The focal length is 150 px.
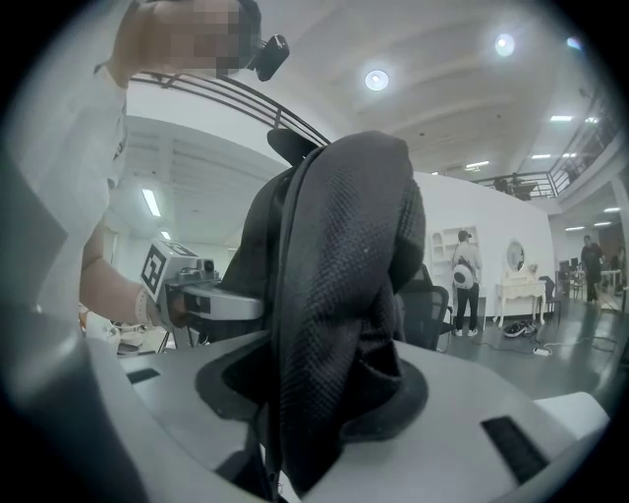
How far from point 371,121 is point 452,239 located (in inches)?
165.00

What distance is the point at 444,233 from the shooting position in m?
2.35

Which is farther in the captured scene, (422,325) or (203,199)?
(203,199)

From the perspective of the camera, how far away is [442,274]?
7.593 ft

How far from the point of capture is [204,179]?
1.71 meters

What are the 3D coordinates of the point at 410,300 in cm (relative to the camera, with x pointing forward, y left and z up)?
(77.4, -57.0, -28.7)

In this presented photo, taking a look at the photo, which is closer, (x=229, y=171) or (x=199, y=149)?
(x=199, y=149)

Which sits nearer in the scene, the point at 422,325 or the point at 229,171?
the point at 422,325

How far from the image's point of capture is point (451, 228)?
89.03 inches

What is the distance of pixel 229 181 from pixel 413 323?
263.5 cm

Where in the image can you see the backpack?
(345,275)

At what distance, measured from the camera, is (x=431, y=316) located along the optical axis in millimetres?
678

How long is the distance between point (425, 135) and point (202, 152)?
6375 mm

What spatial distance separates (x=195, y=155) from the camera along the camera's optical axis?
4.139 feet

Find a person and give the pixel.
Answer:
[465,281]

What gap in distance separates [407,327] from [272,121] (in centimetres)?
260.0

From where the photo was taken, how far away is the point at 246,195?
227.5cm

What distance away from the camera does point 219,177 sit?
175.6cm

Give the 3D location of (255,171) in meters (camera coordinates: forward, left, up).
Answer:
(1.792, 0.817, 1.105)
